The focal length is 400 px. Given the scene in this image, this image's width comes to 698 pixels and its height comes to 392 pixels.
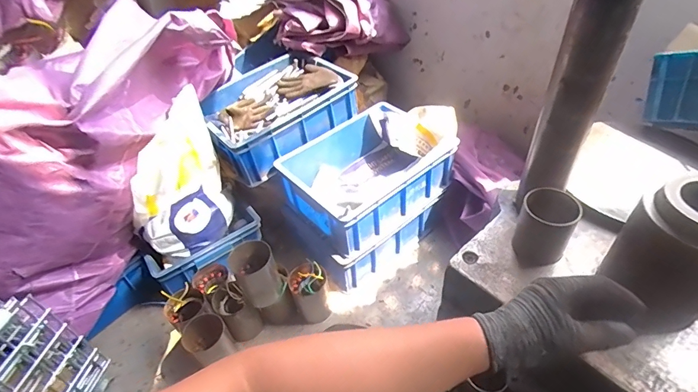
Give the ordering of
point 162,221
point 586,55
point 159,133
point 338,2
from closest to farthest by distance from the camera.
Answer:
point 586,55 → point 159,133 → point 162,221 → point 338,2

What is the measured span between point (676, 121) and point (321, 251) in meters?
0.770

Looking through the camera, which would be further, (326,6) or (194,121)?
(326,6)

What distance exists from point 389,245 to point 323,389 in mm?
757

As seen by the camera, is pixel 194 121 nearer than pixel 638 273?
No

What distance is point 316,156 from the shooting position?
1.114 metres

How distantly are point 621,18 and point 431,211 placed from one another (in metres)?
0.797

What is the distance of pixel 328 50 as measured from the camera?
1.202m

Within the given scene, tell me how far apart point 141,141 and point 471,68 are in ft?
3.132

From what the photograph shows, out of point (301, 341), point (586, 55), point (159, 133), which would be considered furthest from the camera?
point (159, 133)

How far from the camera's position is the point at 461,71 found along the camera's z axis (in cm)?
127.7

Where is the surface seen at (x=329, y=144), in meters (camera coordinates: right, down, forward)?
(-0.054, -0.143, 1.123)

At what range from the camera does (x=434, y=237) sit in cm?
119.2

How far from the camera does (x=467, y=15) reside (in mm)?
1177

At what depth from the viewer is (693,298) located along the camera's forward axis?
1.494 ft

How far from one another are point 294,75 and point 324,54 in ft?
0.354

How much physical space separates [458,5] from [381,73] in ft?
1.158

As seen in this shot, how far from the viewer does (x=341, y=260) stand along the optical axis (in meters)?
0.966

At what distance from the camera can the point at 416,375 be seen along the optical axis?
396mm

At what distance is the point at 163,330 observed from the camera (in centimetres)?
102.0

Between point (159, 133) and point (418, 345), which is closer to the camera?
point (418, 345)

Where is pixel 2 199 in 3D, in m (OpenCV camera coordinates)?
(-0.622, 0.007, 0.723)

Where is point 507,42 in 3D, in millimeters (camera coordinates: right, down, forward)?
(451, -436, 1146)
